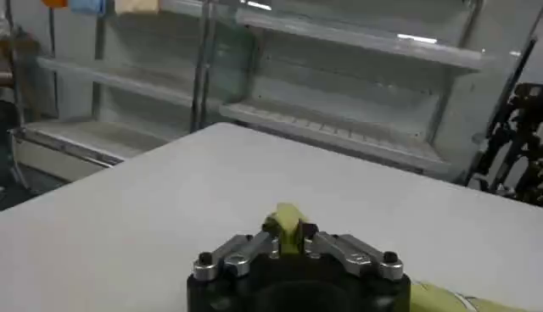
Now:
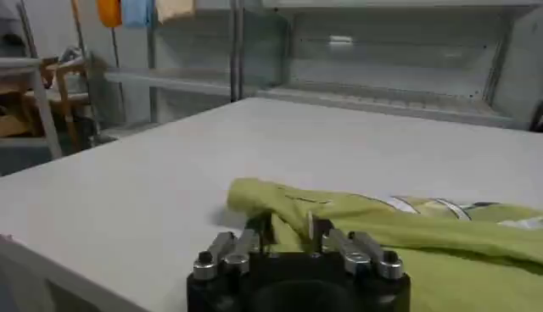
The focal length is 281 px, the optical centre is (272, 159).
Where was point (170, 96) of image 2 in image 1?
[117, 94]
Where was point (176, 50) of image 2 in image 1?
[131, 45]
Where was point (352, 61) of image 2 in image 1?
[314, 87]
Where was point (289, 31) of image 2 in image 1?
[256, 47]
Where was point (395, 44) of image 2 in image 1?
[355, 77]
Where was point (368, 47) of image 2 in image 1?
[331, 76]
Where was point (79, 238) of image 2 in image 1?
out of view
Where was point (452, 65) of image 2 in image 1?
[401, 105]
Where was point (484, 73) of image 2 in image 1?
[426, 116]
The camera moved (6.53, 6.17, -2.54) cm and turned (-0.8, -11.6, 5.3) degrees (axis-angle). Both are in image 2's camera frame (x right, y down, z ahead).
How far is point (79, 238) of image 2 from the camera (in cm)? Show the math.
In image 1: out of view, so can't triangulate
Depth: about 22.6 cm
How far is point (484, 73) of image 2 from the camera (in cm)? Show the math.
In image 1: (426, 116)
Lens distortion: small
Corrected for the turn = (426, 116) rotated by (0.8, 11.6, -5.3) degrees = (505, 86)
Disparity in x = 505 - 484 = 21 px
Pixels from centre = 505 - 272 = 233 px
Depth = (focal length * move right - pixels from centre * move ahead) / disparity = (281 * 6.53 - 233 * (-2.54)) / 21 = (1834.93 - (-591.82)) / 21 = 2426.75 / 21 = 115.6 cm
